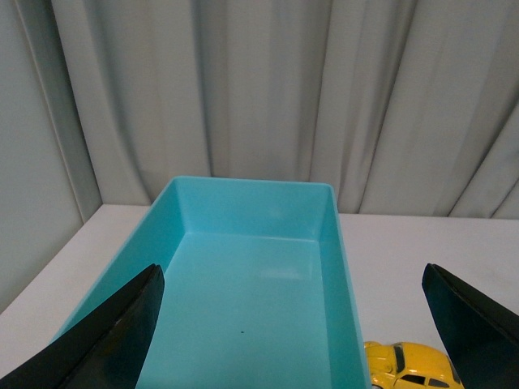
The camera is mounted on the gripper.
<question>Along the tool's pointing axis, how far past the tip is the yellow beetle toy located at (x=409, y=366)?
(A) 203 millimeters (B) 102 millimeters (C) 26 millimeters (D) 52 millimeters</question>
<answer>B</answer>
<question>how far left or right do the fingers have to go to be in line with the yellow beetle toy located at (x=409, y=366)
(A) left by 130 millimeters (B) right by 130 millimeters</question>
<answer>B</answer>
<question>To point my fingers straight at the yellow beetle toy located at (x=409, y=366), up or down in my image?
(A) up (B) down</question>
<answer>B</answer>
